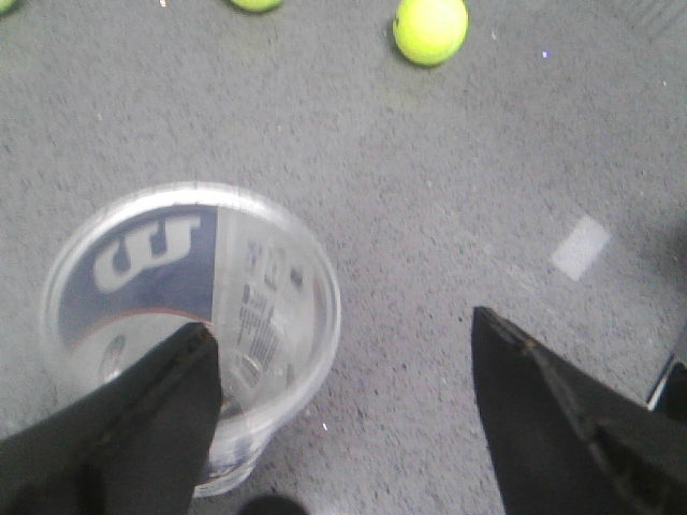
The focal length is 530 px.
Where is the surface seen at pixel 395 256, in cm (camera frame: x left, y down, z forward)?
(-3.7, 1.5, 38.1)

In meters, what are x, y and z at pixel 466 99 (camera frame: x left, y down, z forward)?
(-0.110, -0.123, 0.477)

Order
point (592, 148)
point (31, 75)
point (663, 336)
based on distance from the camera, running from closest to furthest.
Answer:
point (31, 75) < point (663, 336) < point (592, 148)

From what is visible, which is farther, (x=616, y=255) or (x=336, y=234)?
(x=616, y=255)

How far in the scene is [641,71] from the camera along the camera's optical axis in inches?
22.07

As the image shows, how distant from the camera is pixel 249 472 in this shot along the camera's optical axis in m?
0.292

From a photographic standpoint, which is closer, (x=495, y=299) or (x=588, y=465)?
(x=588, y=465)

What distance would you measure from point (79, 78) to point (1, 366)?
0.202 m

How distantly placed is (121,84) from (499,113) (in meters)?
0.316

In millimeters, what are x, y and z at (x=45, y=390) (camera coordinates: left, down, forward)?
(161, 83, 288)

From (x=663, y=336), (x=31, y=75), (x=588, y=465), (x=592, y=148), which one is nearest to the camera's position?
(x=588, y=465)

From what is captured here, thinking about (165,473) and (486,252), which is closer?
(165,473)

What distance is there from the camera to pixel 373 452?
1.033ft

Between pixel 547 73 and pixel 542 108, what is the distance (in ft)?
0.164

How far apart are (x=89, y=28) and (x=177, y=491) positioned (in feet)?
1.312

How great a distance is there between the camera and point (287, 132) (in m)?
0.406

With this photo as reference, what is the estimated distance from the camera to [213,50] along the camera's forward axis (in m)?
0.422

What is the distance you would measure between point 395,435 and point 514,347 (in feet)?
0.813

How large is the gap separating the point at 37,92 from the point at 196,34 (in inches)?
4.98

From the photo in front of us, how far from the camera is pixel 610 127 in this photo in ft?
1.680

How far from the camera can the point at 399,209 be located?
1.317 feet

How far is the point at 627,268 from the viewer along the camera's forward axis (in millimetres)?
433

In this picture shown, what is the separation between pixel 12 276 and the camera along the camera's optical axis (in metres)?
0.311
